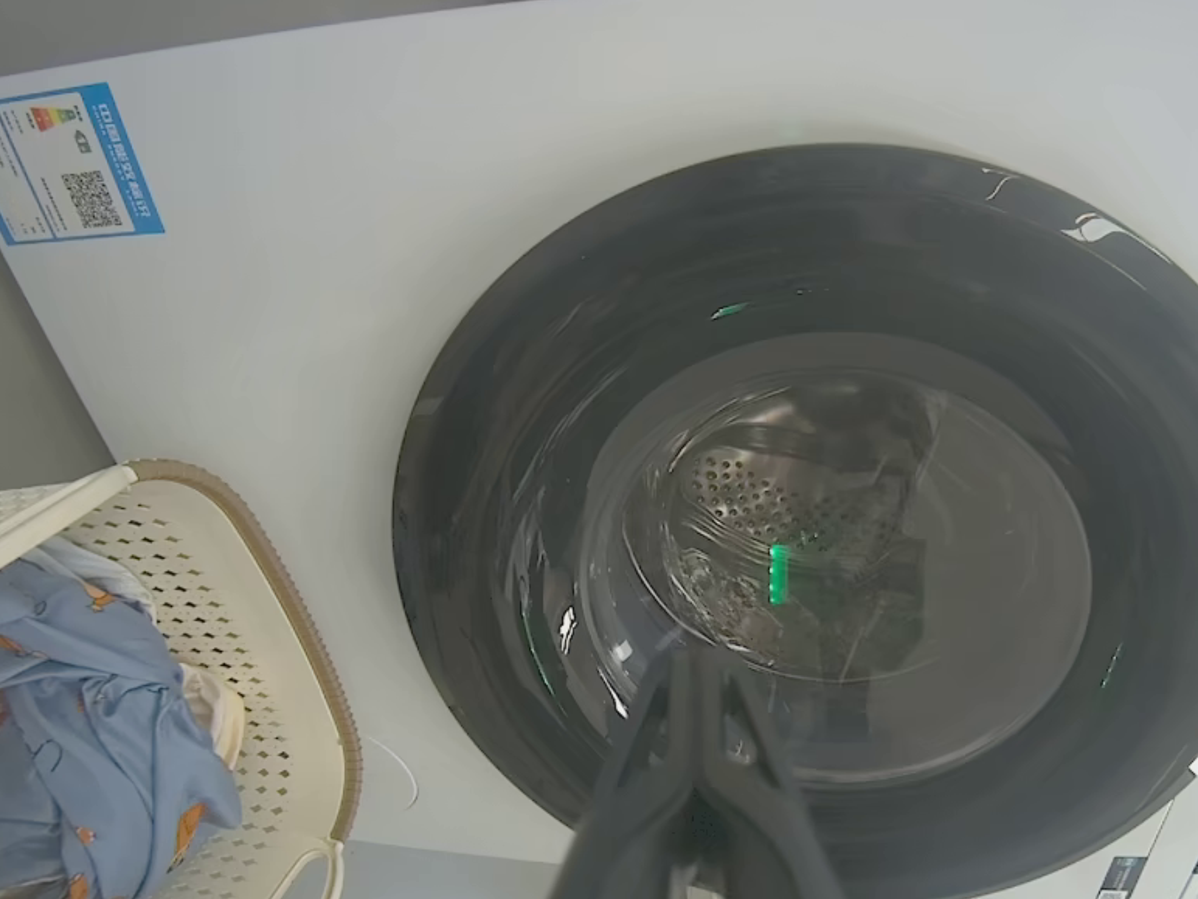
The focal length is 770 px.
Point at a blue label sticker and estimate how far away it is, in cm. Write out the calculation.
Position in the image: (44, 142)
Edges: (41, 94), (64, 240)
Size in the image = sqrt((64 - 41)^2 + (240 - 94)^2) = 148 px
Physical size: about 6.5 cm
Depth = focal length * physical size / size in the image = 770 * 6.5 / 148 = 33.8 cm
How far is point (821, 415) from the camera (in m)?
0.42
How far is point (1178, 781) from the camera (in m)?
0.43
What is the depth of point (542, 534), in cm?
41.4
